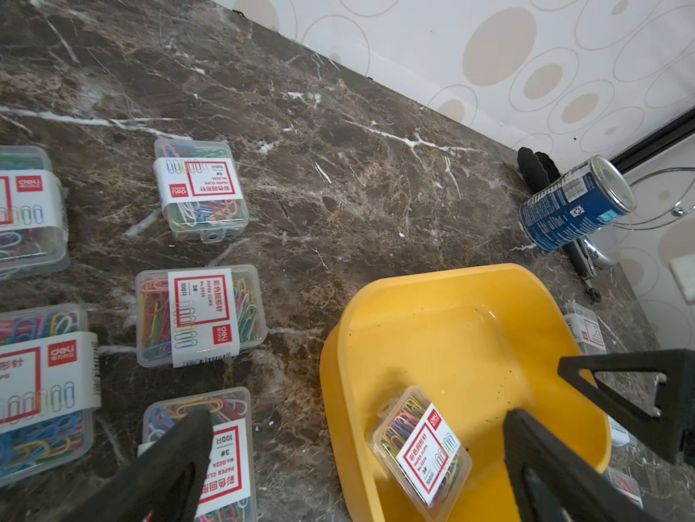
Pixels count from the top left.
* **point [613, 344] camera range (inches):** 16.8
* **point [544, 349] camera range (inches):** 11.3
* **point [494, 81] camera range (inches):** 19.0
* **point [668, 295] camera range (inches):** 21.7
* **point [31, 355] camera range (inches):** 5.5
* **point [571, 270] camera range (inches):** 18.2
